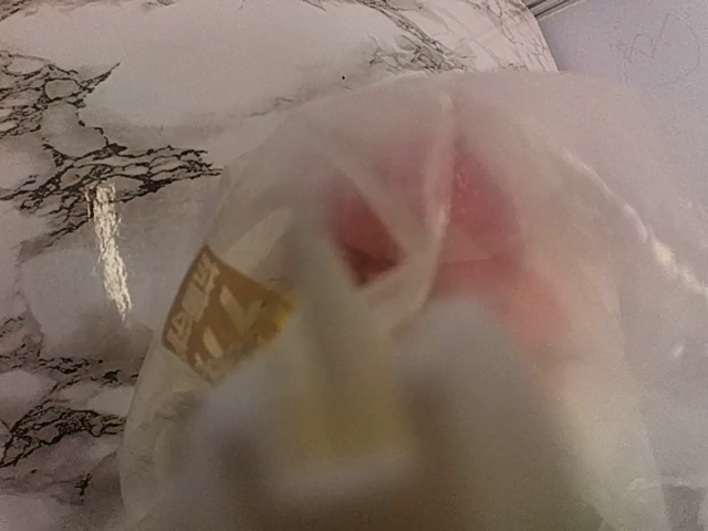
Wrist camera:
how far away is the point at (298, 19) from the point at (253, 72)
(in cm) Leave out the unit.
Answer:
4.9
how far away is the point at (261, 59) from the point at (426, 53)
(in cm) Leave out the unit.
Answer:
13.4
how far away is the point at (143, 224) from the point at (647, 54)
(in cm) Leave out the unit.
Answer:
68.2
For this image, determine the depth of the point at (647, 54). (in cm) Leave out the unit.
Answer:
39.7
